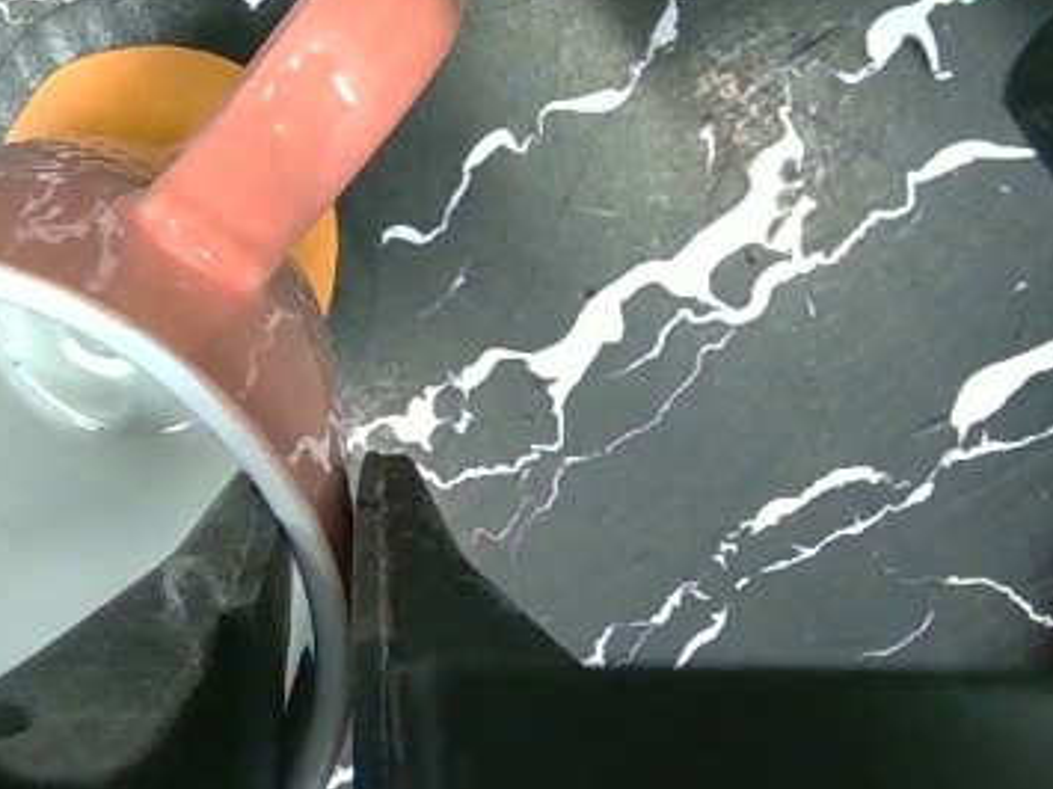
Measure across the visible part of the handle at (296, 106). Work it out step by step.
True size ≈ 1.4 cm
Edges: (250, 69), (366, 162)
Apparent size = √((366 − 250)² + (162 − 69)²) = 149 px
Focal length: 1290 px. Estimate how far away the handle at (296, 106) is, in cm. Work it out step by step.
Depth = focal length × true size ÷ apparent size = 1290 × 1.4 ÷ 149 = 12.1 cm
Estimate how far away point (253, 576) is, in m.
0.102
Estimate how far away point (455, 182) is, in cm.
22.8
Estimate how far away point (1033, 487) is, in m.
0.244
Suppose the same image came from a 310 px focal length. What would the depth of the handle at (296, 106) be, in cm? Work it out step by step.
Depth = focal length × true size ÷ apparent size = 310 × 1.4 ÷ 149 = 2.9 cm
